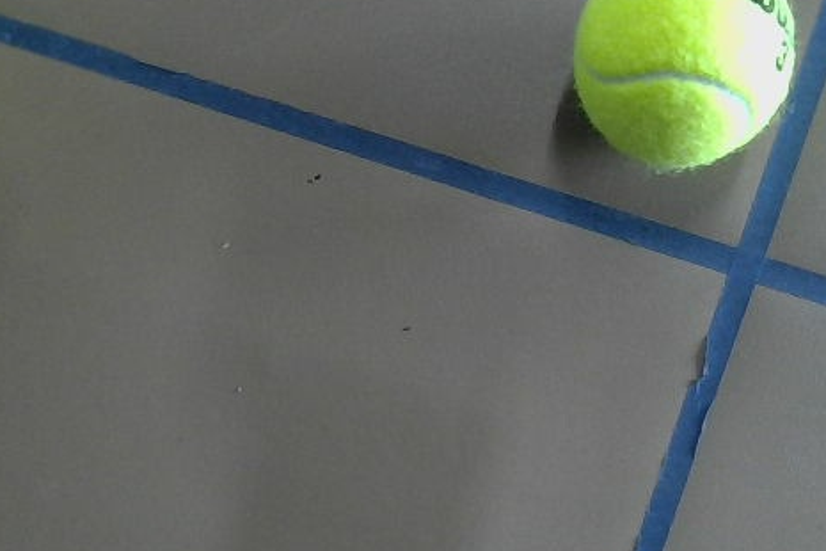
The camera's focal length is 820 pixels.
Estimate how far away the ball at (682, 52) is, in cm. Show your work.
Physical span ~ 6.6 cm
Endpoints: (581, 103), (786, 0)
Span in the image = sqrt((786 - 581)**2 + (103 - 0)**2) = 229 px
Distance from the camera = focal length * physical span / span in the image = 820 * 6.6 / 229 = 23.6 cm
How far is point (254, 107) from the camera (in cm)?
30.6
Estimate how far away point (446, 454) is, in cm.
30.5
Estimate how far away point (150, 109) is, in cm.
30.9
